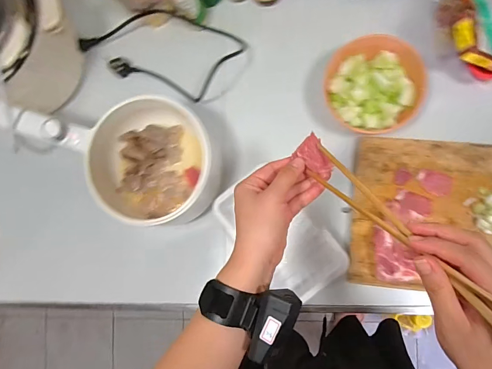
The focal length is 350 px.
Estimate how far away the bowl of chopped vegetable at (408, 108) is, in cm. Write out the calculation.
Opposite edges: (323, 84), (427, 84)
Physical span: about 16.2 cm
Span in pixels = 427 - 323 = 104 px
Distance = focal length * physical span / span in pixels = 350 * 16.2 / 104 = 54.5 cm
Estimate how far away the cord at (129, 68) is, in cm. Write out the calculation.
Opposite edges: (78, 38), (210, 85)
Physical span: about 24.3 cm
Span in pixels = sqrt((210 - 78)^2 + (85 - 38)^2) = 140 px
Distance = focal length * physical span / span in pixels = 350 * 24.3 / 140 = 60.8 cm
